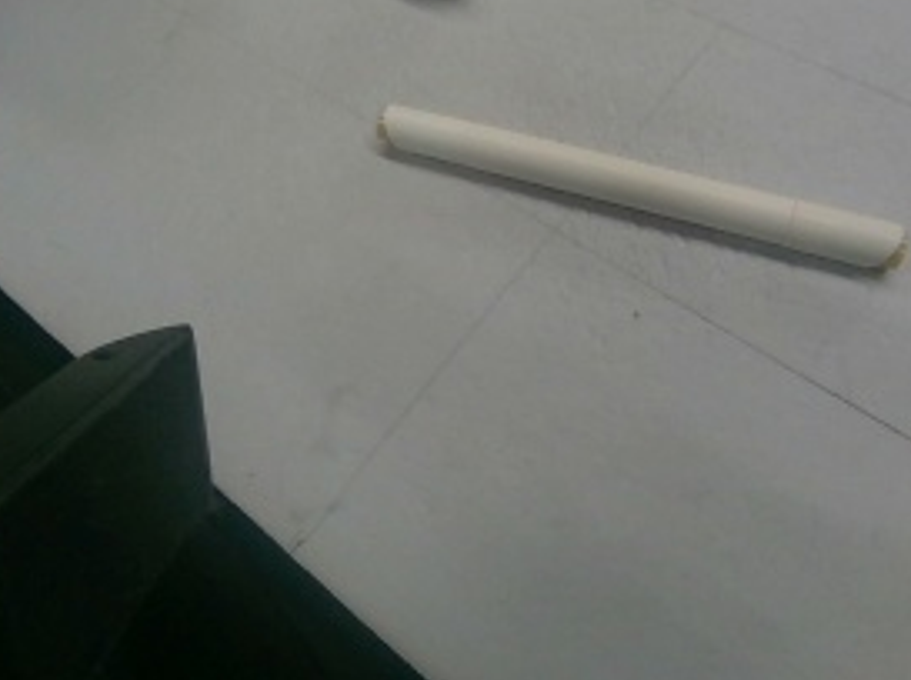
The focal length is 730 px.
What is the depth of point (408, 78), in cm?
23.6
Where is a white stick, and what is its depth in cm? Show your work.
Position in the image: (819, 231)
Opposite edges: (381, 121), (902, 251)
Size in the image = √((902 - 381)² + (251 - 121)²) = 537 px
Physical size ≈ 14.7 cm
Depth = focal length × physical size / size in the image = 730 × 14.7 / 537 = 20.0 cm
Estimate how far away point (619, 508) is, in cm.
17.2
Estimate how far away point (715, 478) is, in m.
0.17
